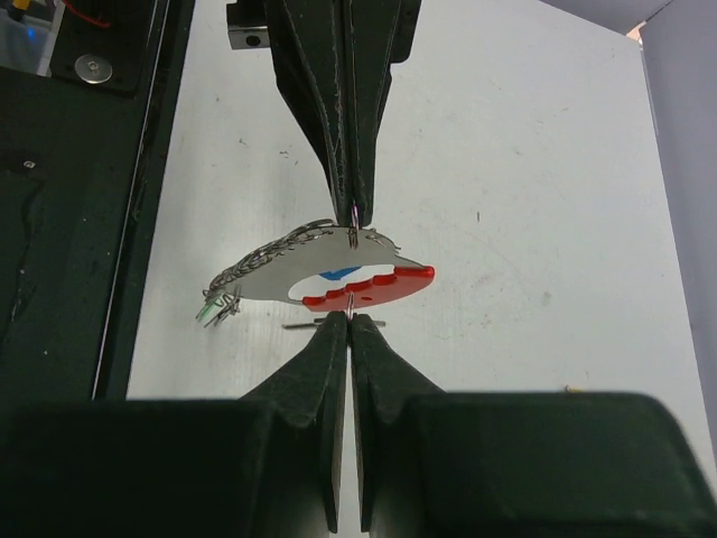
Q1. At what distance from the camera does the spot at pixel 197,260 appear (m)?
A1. 0.394 meters

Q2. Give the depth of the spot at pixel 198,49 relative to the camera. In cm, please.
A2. 44.8 centimeters

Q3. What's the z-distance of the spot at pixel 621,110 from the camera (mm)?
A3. 681 millimeters

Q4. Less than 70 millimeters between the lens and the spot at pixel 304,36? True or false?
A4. false

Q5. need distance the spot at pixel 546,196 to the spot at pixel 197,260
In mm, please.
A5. 438 millimeters

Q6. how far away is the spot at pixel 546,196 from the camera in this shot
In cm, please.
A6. 57.4 centimeters

